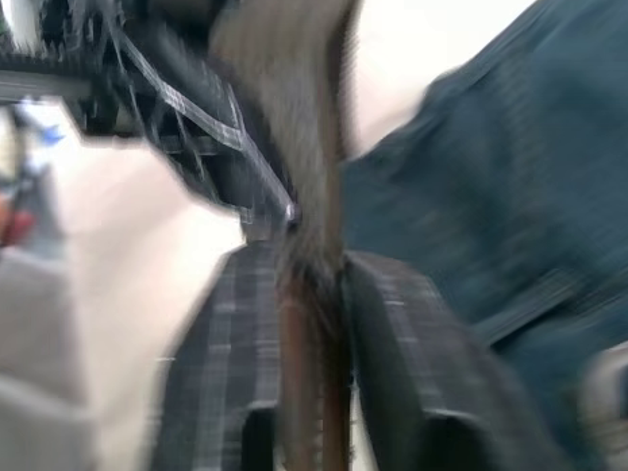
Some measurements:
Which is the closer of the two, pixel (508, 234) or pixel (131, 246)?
Pixel (508, 234) is closest.
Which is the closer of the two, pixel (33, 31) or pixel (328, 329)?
Pixel (328, 329) is closest.
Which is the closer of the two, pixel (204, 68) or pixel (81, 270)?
Pixel (204, 68) is closest.
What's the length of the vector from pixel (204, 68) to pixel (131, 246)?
Somewhere around 0.250 meters.
